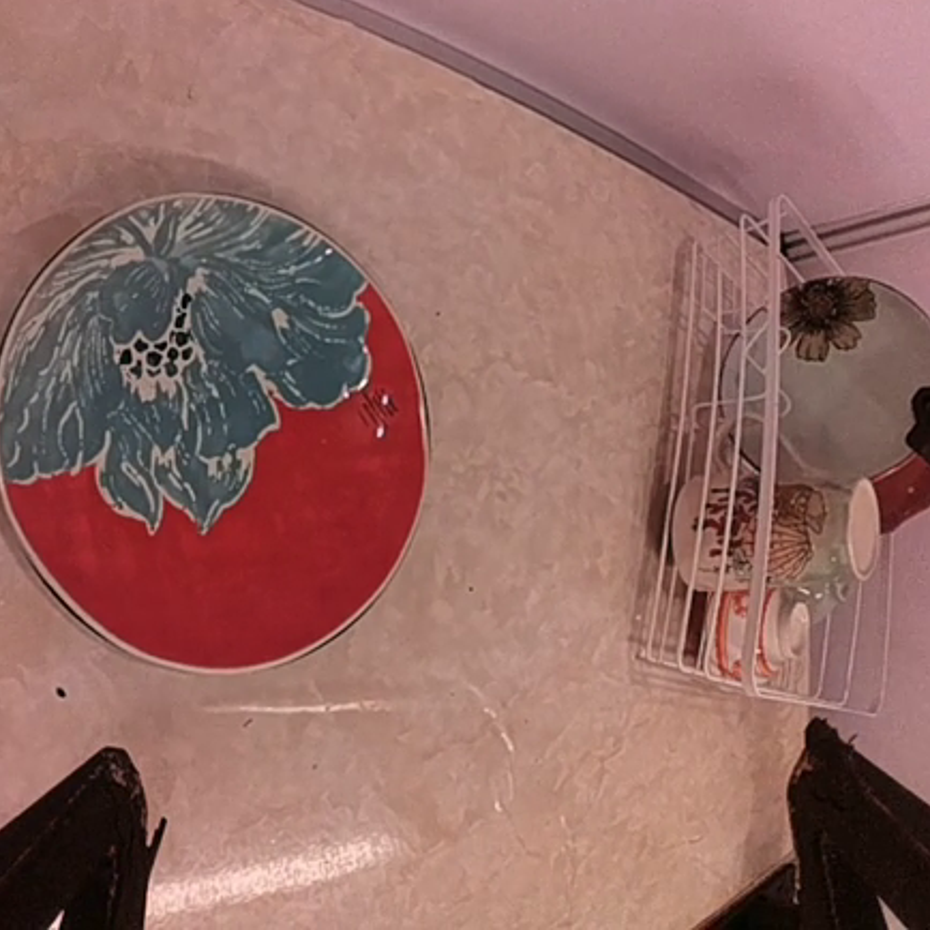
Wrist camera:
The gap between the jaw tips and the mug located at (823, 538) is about 0.446 meters.
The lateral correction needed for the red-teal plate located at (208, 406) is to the left.
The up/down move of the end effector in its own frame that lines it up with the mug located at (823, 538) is 0.191 meters down.
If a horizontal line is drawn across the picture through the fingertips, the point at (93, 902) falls below it.
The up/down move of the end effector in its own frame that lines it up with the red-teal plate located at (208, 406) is 0.053 meters down.
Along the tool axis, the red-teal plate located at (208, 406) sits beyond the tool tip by 0.237 meters.
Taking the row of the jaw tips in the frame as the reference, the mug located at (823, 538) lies above it.
